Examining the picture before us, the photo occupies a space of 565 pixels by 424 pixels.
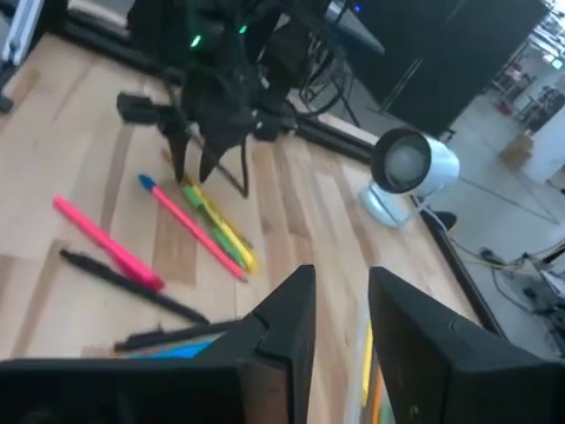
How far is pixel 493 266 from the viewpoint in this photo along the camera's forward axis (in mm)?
2904

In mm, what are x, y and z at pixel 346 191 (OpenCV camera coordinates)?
(121, -38, 710)

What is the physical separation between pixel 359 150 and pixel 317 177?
0.190m

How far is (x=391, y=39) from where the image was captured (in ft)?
12.762

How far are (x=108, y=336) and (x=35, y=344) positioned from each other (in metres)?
0.050

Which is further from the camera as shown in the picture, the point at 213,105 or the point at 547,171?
the point at 547,171

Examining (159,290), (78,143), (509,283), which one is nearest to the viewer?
(159,290)

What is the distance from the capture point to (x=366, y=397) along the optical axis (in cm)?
39.3

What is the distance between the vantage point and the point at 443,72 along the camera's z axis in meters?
3.933

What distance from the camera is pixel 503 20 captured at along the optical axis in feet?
11.738

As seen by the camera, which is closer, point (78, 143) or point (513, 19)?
point (78, 143)

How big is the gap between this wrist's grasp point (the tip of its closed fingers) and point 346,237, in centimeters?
50.3

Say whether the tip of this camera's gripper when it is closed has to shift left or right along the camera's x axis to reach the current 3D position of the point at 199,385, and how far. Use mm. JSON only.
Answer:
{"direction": "left", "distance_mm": 26}

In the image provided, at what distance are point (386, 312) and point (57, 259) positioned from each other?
0.341 meters

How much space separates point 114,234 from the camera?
39.4cm

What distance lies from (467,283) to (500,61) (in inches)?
158.23

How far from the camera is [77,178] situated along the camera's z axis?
42.1 cm

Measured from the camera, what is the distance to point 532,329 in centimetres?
251.2

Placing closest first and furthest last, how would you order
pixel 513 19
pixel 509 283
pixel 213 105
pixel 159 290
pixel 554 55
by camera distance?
pixel 159 290 → pixel 213 105 → pixel 509 283 → pixel 513 19 → pixel 554 55

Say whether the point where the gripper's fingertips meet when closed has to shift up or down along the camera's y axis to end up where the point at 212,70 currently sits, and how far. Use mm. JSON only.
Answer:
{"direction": "up", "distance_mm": 163}

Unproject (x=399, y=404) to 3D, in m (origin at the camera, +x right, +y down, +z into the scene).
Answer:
(0.025, 0.042, 0.081)

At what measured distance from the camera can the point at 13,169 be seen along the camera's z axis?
391 mm

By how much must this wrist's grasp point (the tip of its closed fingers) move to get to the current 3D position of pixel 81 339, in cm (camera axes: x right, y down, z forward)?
(-17.5, 8.1, 20.1)

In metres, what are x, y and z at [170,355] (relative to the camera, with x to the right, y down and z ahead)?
(-0.094, 0.120, 0.326)

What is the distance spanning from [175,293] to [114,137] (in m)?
0.235

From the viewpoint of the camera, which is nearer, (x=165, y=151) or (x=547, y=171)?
(x=165, y=151)

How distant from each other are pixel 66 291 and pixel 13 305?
0.121 feet
